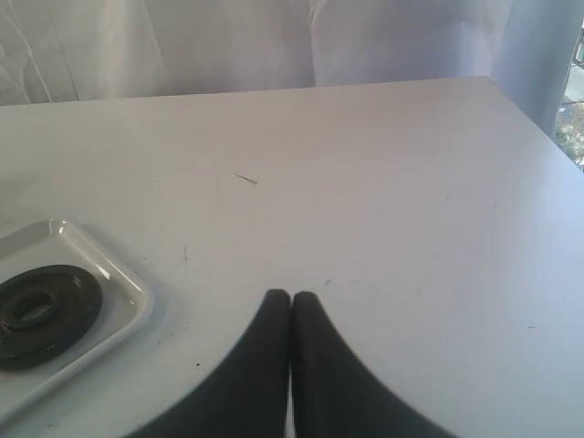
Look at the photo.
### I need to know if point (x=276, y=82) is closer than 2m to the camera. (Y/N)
Y

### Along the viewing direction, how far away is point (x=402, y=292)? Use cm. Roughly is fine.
about 35cm

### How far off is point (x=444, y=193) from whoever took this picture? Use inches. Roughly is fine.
about 18in

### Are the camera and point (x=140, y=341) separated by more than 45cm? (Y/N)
N

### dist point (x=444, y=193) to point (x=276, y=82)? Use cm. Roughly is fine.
about 39cm

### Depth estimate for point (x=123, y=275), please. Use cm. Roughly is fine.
about 39cm

